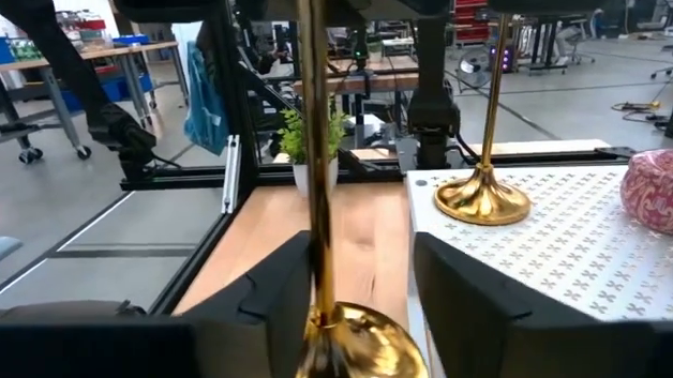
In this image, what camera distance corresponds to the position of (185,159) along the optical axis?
3.15 m

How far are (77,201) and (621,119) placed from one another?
4790 millimetres

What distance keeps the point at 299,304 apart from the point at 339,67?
2000mm

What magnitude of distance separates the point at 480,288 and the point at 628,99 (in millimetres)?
5081

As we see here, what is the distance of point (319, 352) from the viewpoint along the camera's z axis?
0.11m

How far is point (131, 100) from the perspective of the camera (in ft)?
14.51

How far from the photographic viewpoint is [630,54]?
531.5 centimetres

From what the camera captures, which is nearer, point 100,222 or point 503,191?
point 503,191

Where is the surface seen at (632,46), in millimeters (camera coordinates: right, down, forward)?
(4421, -2124, 5146)

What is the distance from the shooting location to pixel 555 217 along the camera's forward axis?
233mm

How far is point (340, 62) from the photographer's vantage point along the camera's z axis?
2.06m

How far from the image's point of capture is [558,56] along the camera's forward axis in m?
5.33

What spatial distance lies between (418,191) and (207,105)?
2.46 m

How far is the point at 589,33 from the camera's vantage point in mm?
5225

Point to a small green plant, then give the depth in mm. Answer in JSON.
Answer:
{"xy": [295, 137], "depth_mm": 580}

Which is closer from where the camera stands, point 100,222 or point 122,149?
point 122,149

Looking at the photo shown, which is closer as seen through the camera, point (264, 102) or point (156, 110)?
point (264, 102)

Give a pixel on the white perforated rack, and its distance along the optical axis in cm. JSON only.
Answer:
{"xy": [573, 248], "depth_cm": 20.0}

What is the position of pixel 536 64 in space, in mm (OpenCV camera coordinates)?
(3066, -1906, 5290)
